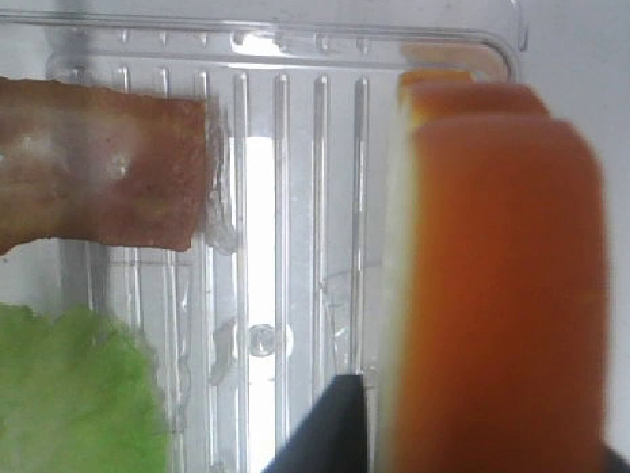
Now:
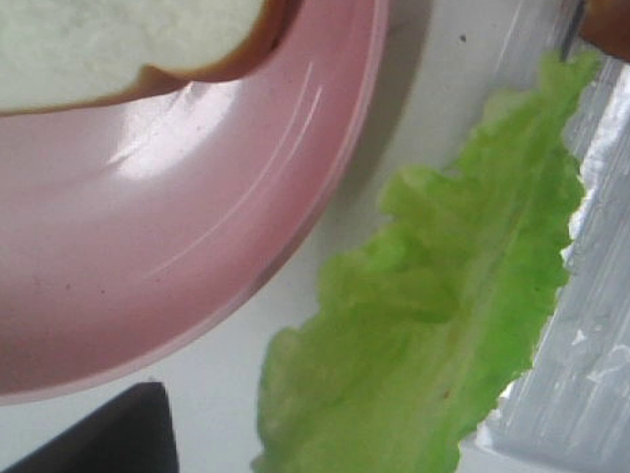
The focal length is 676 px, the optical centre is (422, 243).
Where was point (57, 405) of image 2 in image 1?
out of view
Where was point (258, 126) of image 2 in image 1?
out of view
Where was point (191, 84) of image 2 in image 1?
out of view
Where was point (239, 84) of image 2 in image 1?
out of view
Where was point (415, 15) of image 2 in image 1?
out of view
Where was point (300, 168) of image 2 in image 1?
out of view
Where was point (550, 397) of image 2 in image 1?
out of view
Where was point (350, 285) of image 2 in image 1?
out of view
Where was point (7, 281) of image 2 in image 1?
out of view
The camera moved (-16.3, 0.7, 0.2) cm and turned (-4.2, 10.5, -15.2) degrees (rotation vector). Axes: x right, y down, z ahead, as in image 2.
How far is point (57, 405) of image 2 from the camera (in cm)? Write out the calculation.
Same point in image 1: out of view, so can't triangulate
Estimated depth ≈ 19.9 cm
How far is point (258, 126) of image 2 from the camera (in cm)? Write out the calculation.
Same point in image 1: out of view, so can't triangulate
Estimated depth ≈ 17.2 cm
